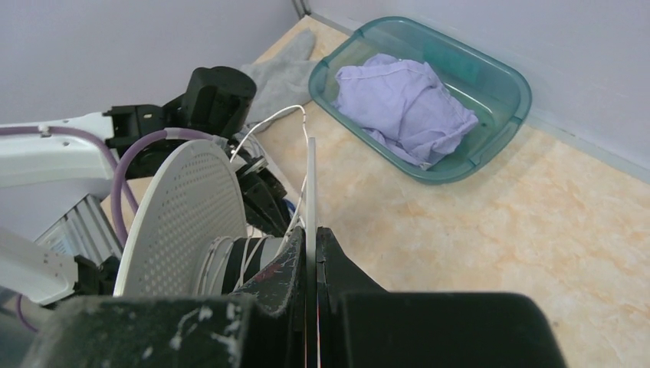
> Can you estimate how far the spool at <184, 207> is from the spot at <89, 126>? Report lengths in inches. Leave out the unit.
10.7
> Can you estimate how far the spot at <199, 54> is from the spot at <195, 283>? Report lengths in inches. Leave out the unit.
30.4
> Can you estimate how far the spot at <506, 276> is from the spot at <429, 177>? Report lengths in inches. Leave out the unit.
7.2
